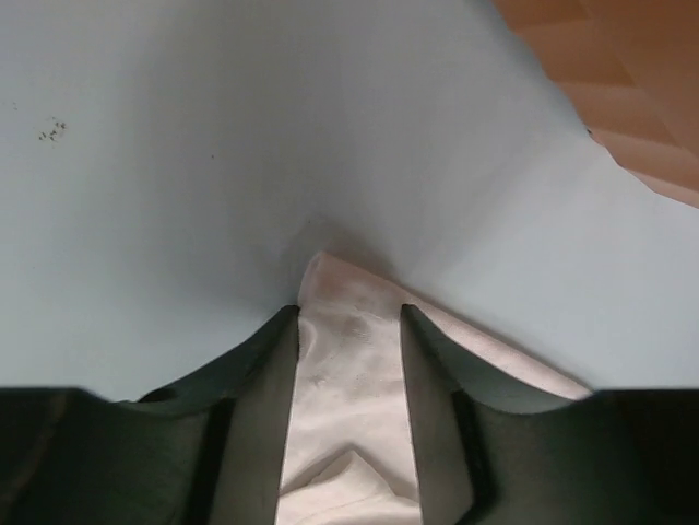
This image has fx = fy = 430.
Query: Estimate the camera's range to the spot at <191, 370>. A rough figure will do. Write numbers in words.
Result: sixteen centimetres
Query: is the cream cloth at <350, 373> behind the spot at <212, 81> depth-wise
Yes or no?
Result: yes
